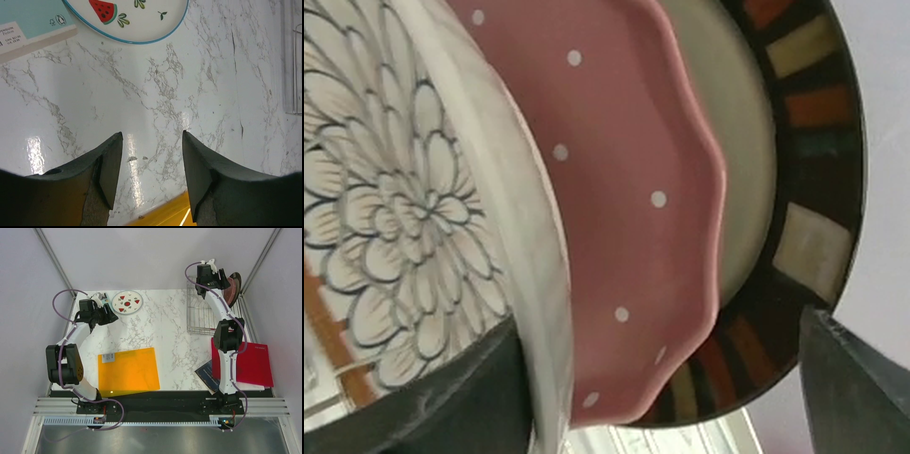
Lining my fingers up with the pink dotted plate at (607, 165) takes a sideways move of 0.9 inches left.
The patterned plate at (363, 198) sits 4.9 inches from the gripper's fingertips.
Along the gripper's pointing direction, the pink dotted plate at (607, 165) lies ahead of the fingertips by 3.3 inches.
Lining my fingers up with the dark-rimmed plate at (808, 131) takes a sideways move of 1.7 inches right.
